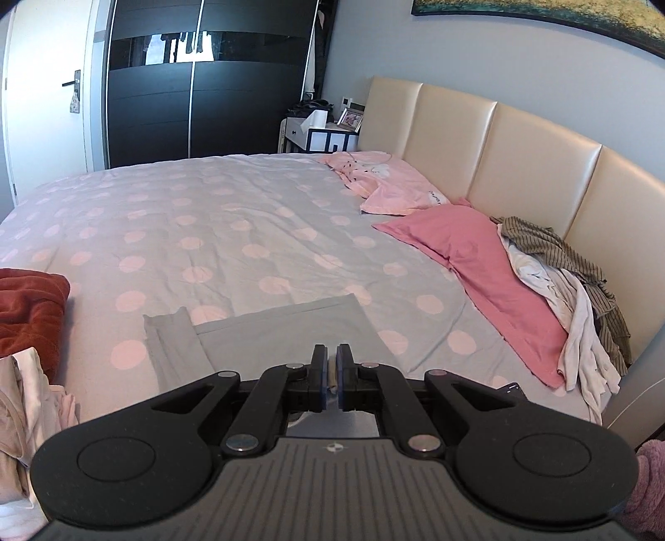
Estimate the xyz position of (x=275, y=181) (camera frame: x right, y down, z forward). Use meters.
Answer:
(-0.252, -0.401, 1.255)

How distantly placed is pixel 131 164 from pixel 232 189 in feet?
5.296

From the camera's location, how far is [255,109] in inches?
86.51

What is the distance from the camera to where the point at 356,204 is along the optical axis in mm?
1172

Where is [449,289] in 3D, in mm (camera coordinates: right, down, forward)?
(307, 35, 792)

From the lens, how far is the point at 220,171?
50.26 inches

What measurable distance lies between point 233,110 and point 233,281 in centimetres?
204.5

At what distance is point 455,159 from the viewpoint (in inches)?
48.00

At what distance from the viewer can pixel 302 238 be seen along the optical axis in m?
0.890

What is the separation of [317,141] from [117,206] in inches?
50.74

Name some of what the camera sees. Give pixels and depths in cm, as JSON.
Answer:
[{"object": "pale pink pillow", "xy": [410, 194], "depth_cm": 121.8}]

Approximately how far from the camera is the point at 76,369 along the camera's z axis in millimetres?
389

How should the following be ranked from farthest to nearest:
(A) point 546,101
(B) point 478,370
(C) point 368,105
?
1. (C) point 368,105
2. (A) point 546,101
3. (B) point 478,370

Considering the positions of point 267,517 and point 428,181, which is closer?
point 267,517

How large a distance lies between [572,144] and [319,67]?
7.207ft

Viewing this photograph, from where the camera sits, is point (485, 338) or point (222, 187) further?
point (222, 187)

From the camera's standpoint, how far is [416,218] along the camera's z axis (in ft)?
3.358

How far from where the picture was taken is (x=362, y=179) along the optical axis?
1281 millimetres
